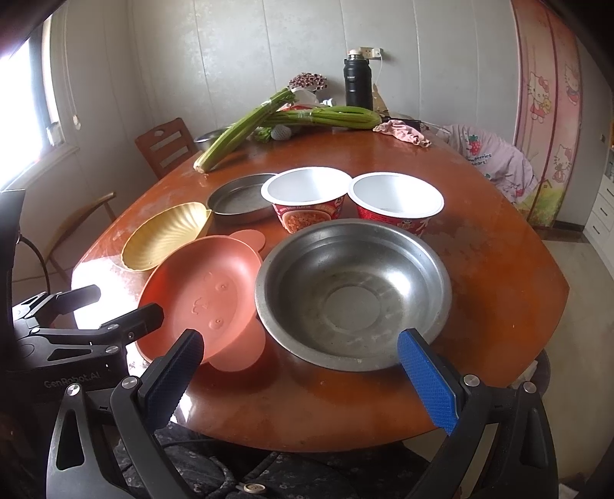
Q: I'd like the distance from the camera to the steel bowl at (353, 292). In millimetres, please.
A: 209 millimeters
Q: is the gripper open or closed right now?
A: The grippers in view look open.
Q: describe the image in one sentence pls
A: Black robot arms reach over a shiny reddish-brown table holding several bowls, with green stalks of vegetables and a black bottle further back.
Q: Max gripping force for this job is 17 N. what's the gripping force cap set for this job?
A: The gripping force is capped at 17 N.
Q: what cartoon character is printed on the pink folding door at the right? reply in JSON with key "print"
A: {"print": "Hello Kitty"}
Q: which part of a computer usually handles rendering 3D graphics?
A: the GPU
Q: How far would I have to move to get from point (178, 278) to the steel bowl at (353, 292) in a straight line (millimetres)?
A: 185 millimeters
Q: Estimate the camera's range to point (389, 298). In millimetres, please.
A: 198 millimeters
